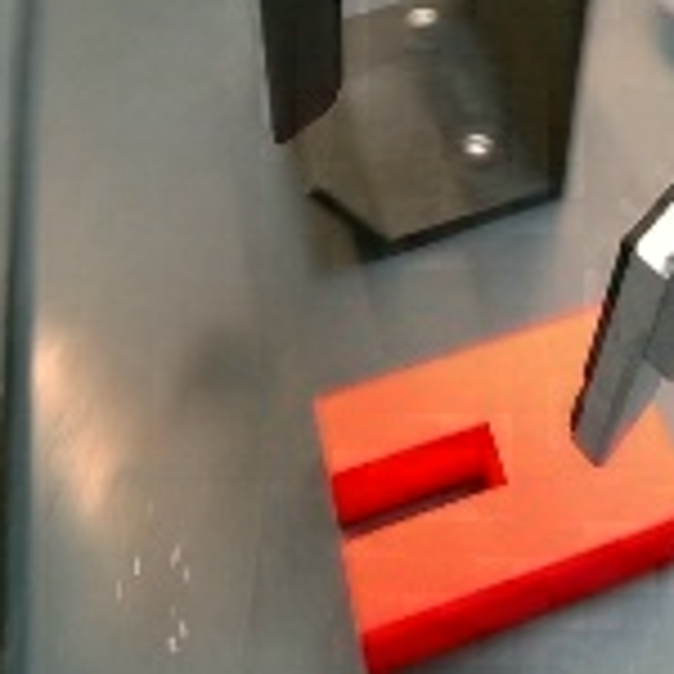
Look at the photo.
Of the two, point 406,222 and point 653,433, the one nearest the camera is point 653,433.
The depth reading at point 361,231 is 11.5 inches.
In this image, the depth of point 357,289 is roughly 10.9 inches.
